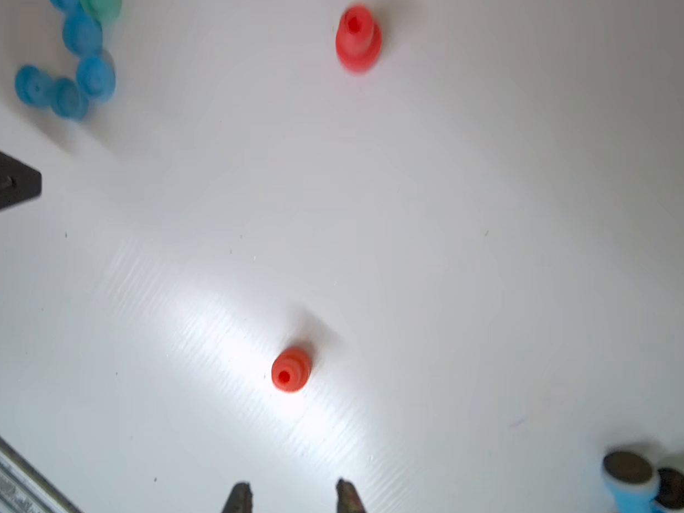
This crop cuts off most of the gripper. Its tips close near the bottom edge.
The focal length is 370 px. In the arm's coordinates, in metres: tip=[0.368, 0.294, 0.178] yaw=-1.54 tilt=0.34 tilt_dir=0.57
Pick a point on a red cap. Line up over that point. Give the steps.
Red cap: pixel (357, 30)
Going straight down, the gripper lands at: (340, 331)
Offset right in the image ≈ 0.007 m
Offset up in the image ≈ 0.161 m
Image right, in the arm's axes = (cos(yaw), sin(yaw)) = (cos(-1.54), sin(-1.54)) = (0.031, -1.000)
Image up, in the arm's axes = (-sin(yaw), cos(yaw)) = (1.000, 0.031)
Move = offset right · image right + offset up · image up = 0.007 · (0.031, -1.000) + 0.161 · (1.000, 0.031) = (0.161, -0.002) m
New position = tip + move = (0.368, 0.294) + (0.161, -0.002) = (0.529, 0.292) m
Length of the move = √(0.161² + (-0.002)²) = 0.161 m
Lined up before moving (within 0.02 m)? 0.161 ≥ 0.02, so no
